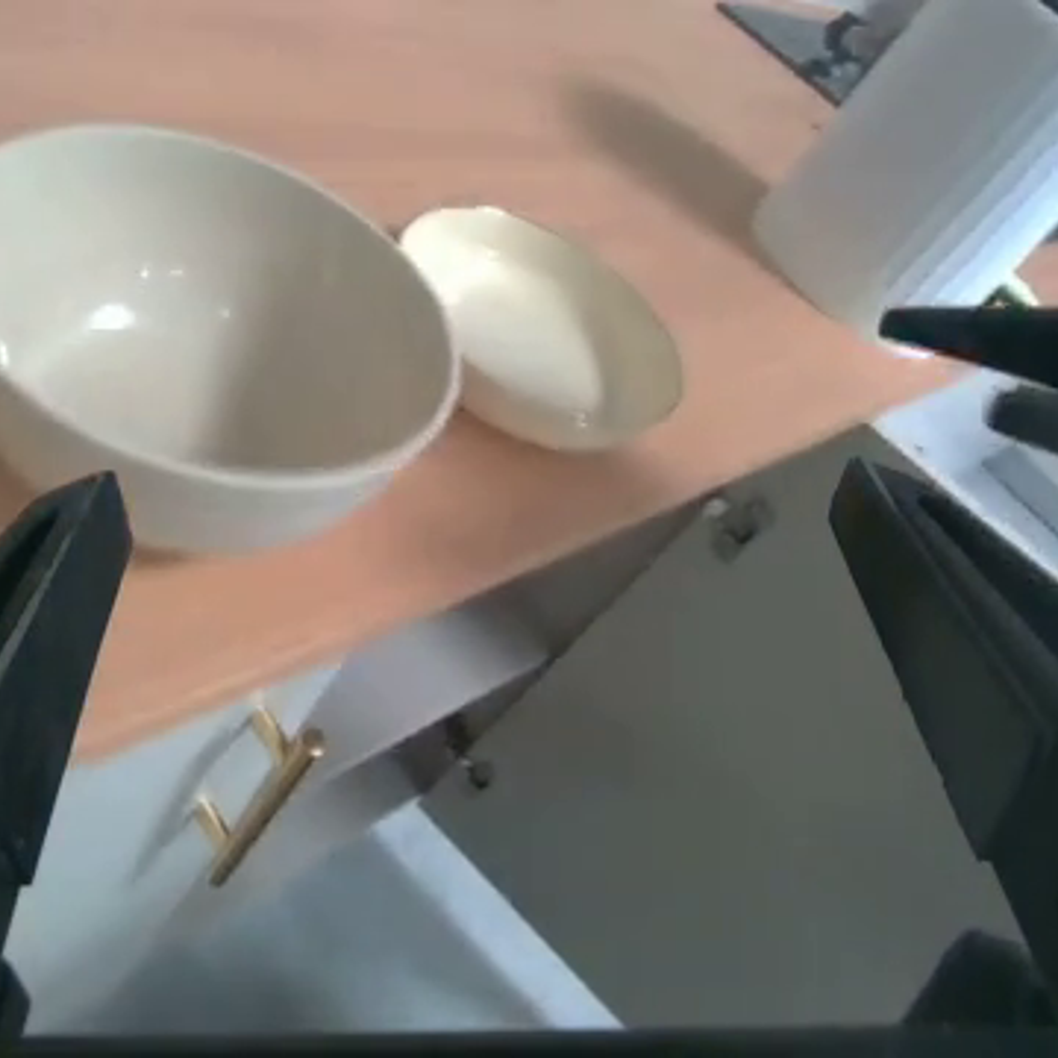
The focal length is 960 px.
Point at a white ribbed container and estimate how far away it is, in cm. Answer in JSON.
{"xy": [962, 148], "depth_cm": 47.3}
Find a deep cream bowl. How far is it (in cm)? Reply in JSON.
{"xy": [192, 333], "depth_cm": 31.7}
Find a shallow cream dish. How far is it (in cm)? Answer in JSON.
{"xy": [551, 318], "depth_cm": 43.9}
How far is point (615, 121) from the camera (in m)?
0.591
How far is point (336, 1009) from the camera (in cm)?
97.0
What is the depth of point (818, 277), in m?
0.542
